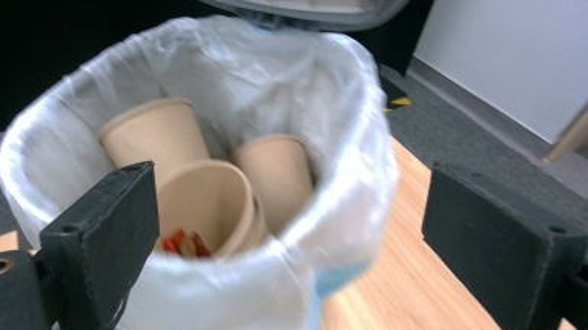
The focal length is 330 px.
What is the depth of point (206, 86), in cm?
29.5
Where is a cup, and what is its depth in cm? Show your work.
Location: (152, 132)
Opposite edges: (114, 161), (195, 120)
Apparent span = sqrt((195 - 114)^2 + (161 - 120)^2) = 91 px
Physical span ≈ 6.4 cm
Depth = focal length * physical span / apparent span = 330 * 6.4 / 91 = 23.2 cm
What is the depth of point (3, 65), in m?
1.040
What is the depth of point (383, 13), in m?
0.198
